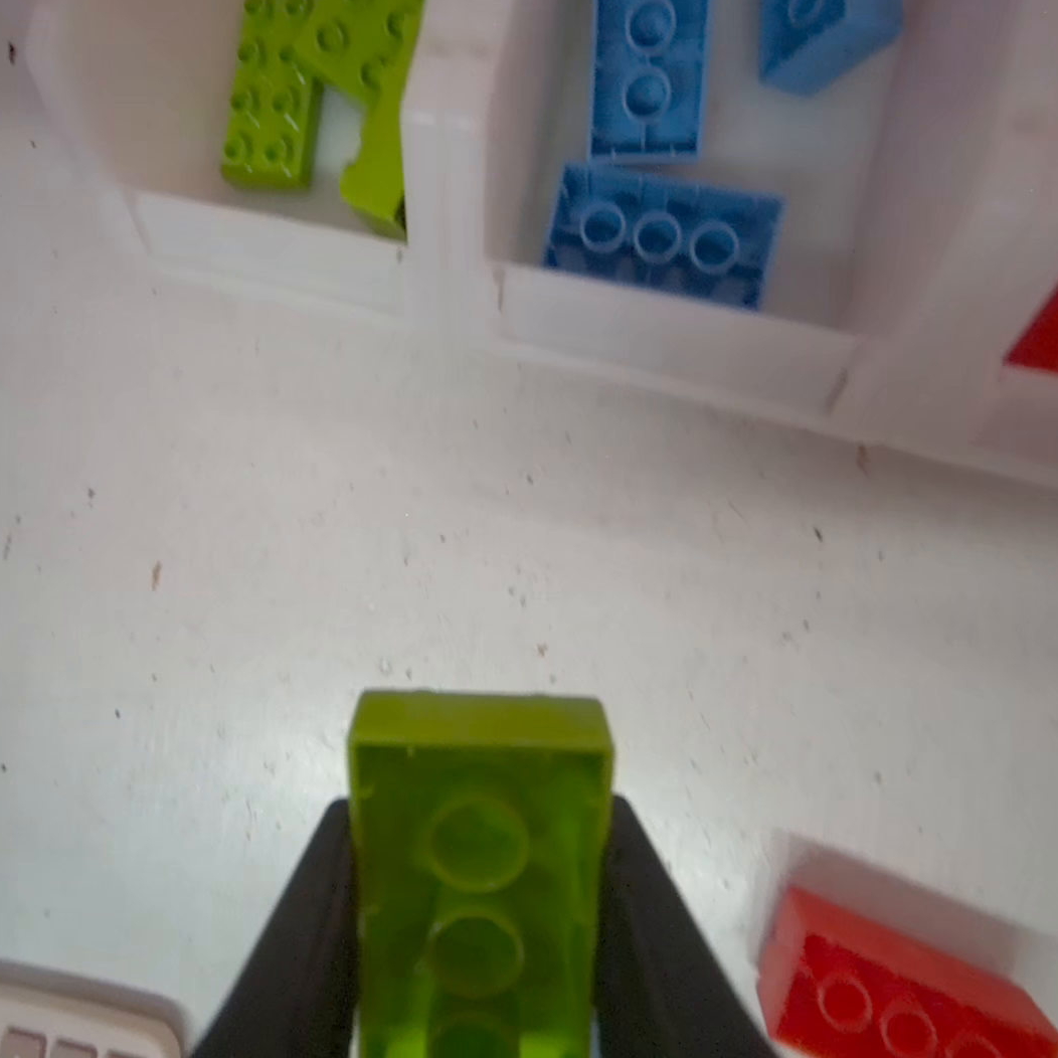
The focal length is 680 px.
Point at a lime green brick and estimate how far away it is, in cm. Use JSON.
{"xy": [482, 885], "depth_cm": 7.9}
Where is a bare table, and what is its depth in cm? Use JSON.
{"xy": [59, 530], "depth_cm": 26.7}
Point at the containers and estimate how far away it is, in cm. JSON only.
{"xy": [665, 322], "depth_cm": 17.7}
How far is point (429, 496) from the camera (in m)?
0.234
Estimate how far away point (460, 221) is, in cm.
17.1
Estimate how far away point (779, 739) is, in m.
0.207
